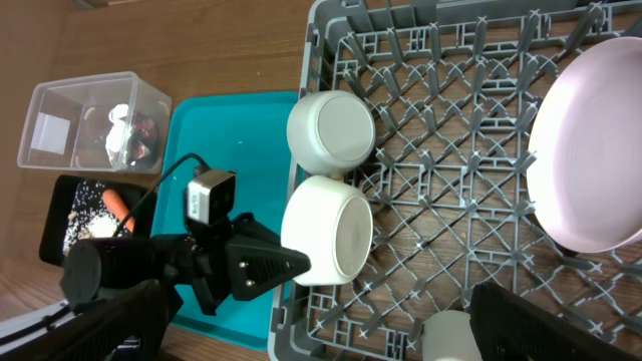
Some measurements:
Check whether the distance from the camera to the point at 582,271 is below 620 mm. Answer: Yes
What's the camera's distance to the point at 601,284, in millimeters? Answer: 342 mm
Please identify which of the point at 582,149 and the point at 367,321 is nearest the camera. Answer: The point at 582,149
